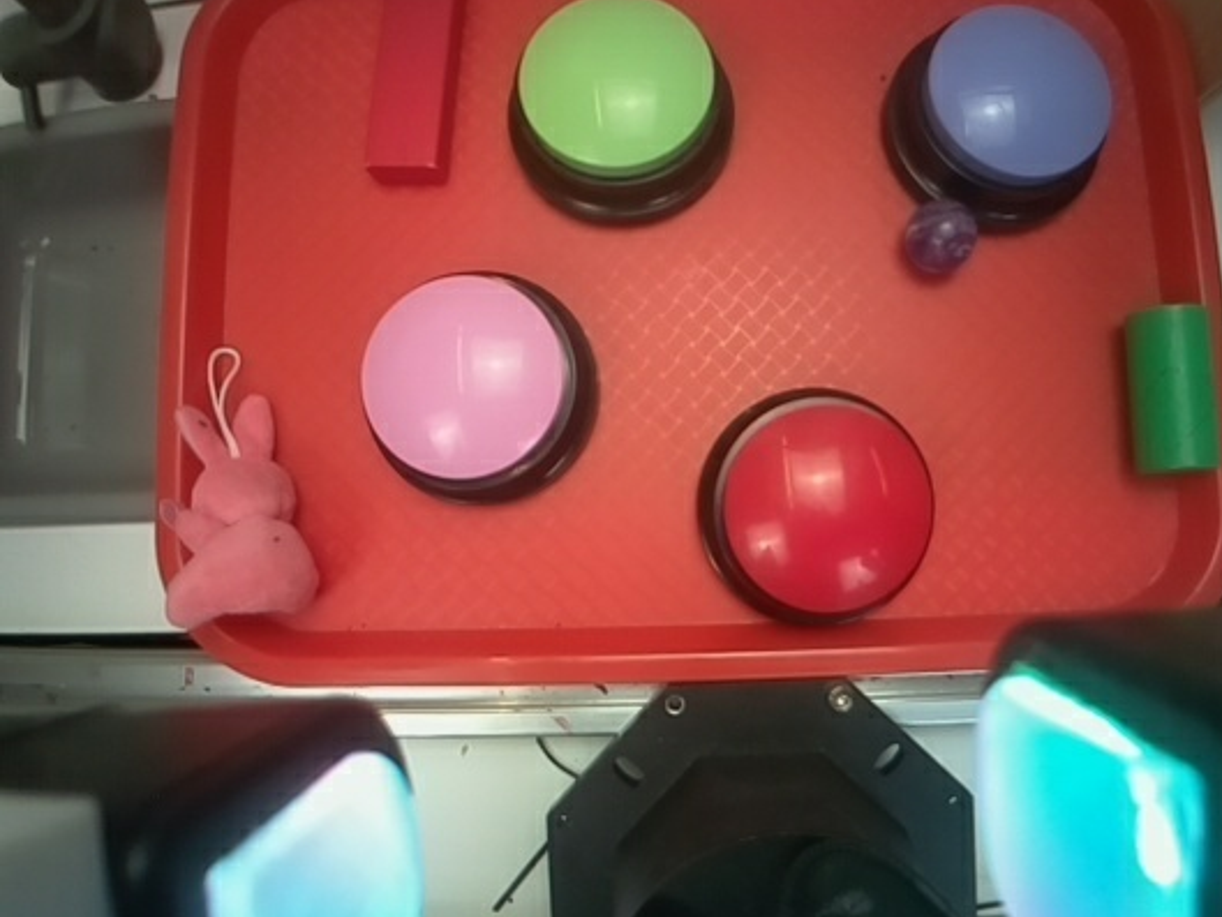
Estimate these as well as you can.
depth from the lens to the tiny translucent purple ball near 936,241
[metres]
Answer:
0.283 m from the camera.
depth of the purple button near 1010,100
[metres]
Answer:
0.272 m from the camera.
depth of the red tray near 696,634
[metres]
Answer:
0.291 m from the camera.
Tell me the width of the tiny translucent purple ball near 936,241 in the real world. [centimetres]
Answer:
Around 2.9 cm, I'd say.
